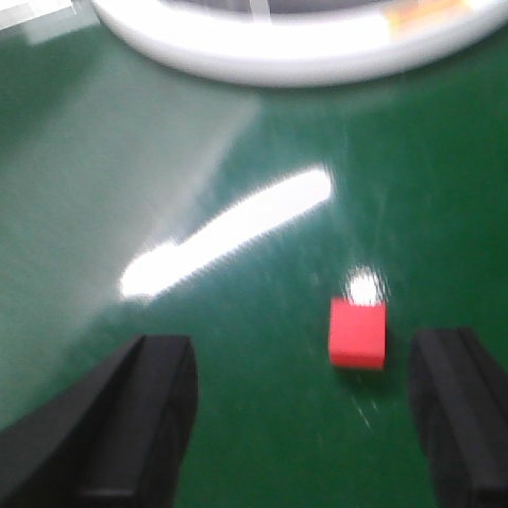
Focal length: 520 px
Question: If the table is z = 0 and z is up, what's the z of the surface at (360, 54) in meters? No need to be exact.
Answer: Its height is 0.03 meters.

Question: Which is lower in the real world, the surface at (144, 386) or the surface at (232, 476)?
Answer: The surface at (232, 476) is lower.

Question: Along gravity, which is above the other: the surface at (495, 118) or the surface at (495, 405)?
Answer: It's the surface at (495, 405).

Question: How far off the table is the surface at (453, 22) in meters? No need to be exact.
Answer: It's 0.03 meters up.

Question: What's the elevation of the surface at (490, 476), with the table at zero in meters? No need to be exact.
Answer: Its height is 0.27 meters.

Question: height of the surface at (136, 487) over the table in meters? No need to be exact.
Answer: It's 0.27 meters up.

